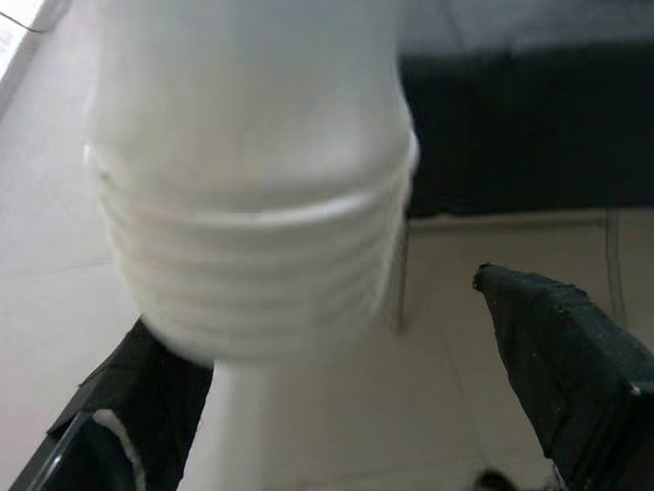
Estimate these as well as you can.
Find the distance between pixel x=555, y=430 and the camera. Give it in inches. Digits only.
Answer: 2.9
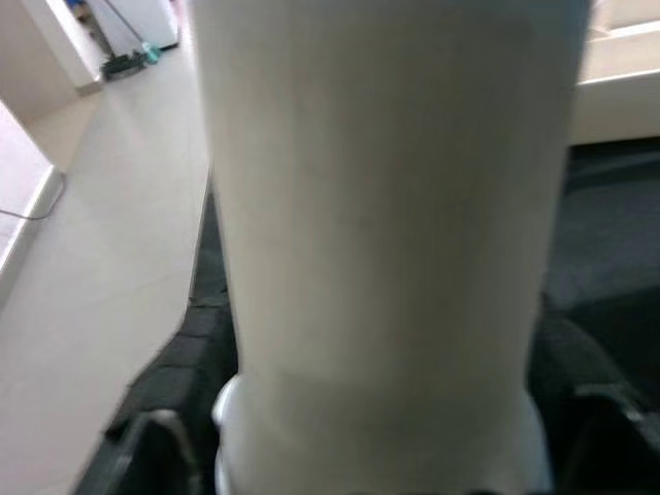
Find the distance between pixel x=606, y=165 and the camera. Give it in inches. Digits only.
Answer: 8.3
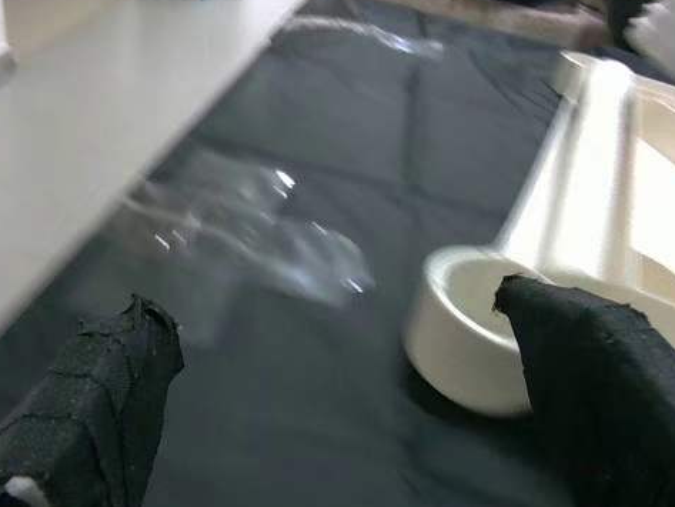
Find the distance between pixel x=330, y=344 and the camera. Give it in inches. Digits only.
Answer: 9.5
